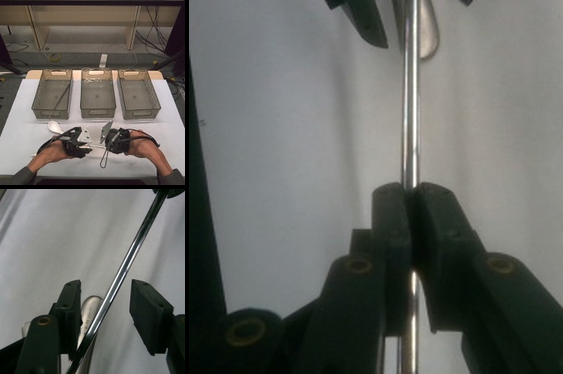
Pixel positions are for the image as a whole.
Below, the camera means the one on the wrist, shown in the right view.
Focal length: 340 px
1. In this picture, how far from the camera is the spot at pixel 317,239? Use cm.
About 16.3 centimeters
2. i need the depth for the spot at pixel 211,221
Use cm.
About 16.0 centimeters
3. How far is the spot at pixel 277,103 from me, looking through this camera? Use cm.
About 16.2 centimeters
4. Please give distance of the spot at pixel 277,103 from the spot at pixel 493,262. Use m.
About 0.130 meters
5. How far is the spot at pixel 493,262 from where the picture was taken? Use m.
About 0.069 meters
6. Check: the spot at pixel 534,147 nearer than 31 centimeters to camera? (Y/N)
Y
